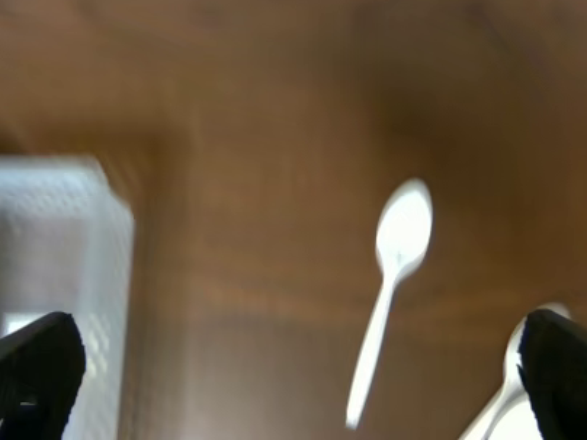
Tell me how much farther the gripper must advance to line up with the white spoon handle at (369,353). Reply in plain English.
18 centimeters ahead.
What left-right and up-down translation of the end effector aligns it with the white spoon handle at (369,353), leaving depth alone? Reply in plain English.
The offset is 5 centimeters to the right and 18 centimeters down.
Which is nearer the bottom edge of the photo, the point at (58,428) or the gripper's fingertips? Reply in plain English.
The point at (58,428) is nearer the bottom of the photo than the gripper's fingertips.
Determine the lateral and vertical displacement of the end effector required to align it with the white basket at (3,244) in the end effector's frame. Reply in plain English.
The in-plane displacement from the gripper axis to the white basket at (3,244) amounts to 21 centimeters to the left and 12 centimeters down.
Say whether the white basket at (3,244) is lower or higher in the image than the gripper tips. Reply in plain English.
The white basket at (3,244) is higher in the image.
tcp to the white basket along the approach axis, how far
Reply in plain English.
About 22 centimeters.
